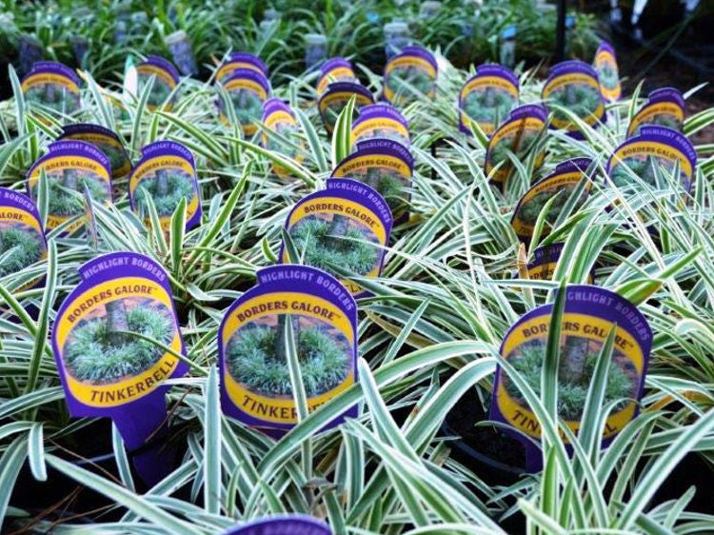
<question>How wide is the purple plant label at pixel (119, 343) where the fingers would close on it?</question>
<answer>approximately 7.2 cm</answer>
<question>Calculate the distance from the purple plant label at pixel (119, 343) to the black plastic pot at pixel (483, 444).</question>
<answer>approximately 22.5 cm</answer>
